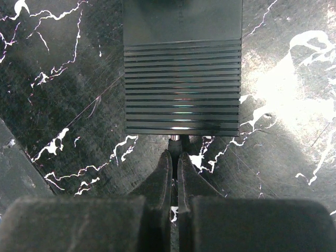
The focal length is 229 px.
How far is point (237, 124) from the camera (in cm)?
12.2
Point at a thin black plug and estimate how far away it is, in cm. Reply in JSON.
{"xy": [175, 146], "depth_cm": 13.8}
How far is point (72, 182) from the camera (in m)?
0.177
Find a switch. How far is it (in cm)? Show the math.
Pixel: (181, 79)
Edges: (124, 68), (240, 68)
Size in pixels = 240 − 124 = 116 px
Real size ≈ 6.1 cm
Distance = focal length × real size ÷ size in pixels = 229 × 6.1 ÷ 116 = 12.0 cm
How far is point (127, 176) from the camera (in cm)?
16.6
